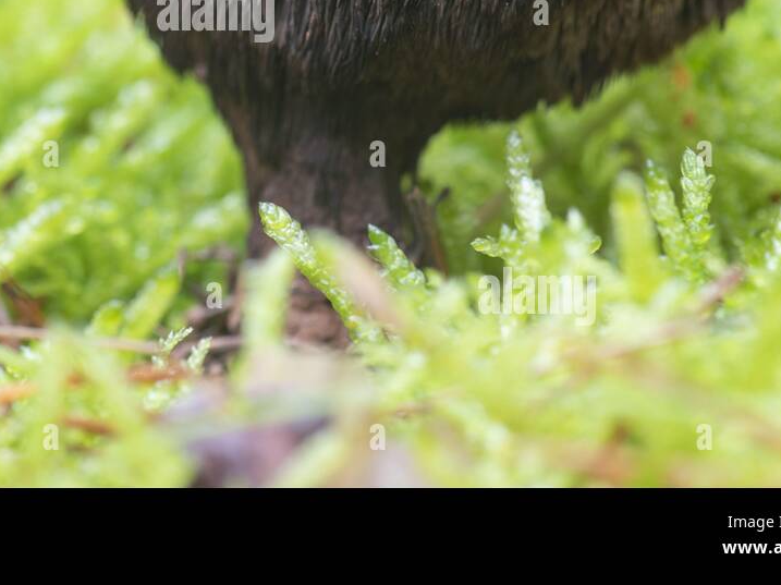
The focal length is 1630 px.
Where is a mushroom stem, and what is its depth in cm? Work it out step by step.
Location: (322, 173)
Edges: (240, 150), (405, 199)
Apparent size = sqrt((405 - 240)^2 + (199 - 150)^2) = 172 px
Real size: about 1.6 cm
Depth = focal length * real size / apparent size = 1630 * 1.6 / 172 = 15.2 cm
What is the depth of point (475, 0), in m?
0.128
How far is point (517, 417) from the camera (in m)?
0.109
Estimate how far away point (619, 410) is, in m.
0.107
